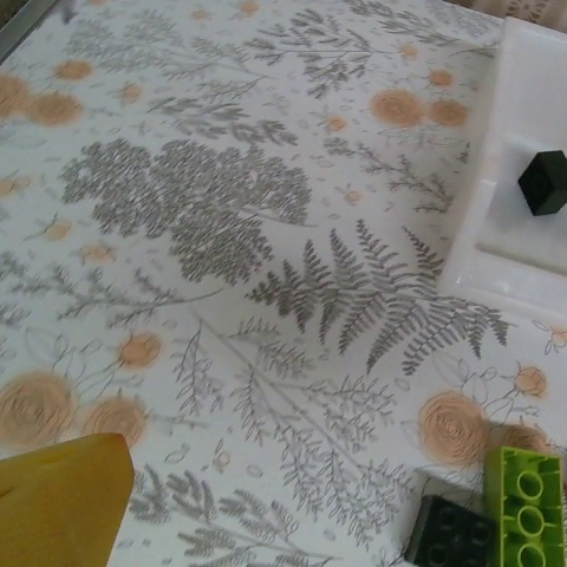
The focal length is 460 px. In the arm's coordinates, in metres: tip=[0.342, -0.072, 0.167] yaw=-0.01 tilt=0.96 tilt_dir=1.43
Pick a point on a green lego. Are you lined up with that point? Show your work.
Green lego: at (521, 478)
Going straight down, the gripper lands at: (304, 500)
Error right in the image ≈ 0.107 m
Error up in the image ≈ 0.009 m
Image right, in the arm's axes = (cos(yaw), sin(yaw)) = (cos(-0.01), sin(-0.01)) = (1.000, -0.010)
Image up, in the arm's axes = (-sin(yaw), cos(yaw)) = (0.010, 1.000)
Move = error right × image right + error up × image up = 0.107 × (1.000, -0.010) + 0.009 × (0.010, 1.000) = (0.107, 0.008) m
Goal = tip + move = (0.342, -0.072) + (0.107, 0.008) = (0.449, -0.064) m
Distance to move = √(0.107² + 0.008²) = 0.107 m
Lined up (within 0.02 m)? 0.107 ≥ 0.02, so no
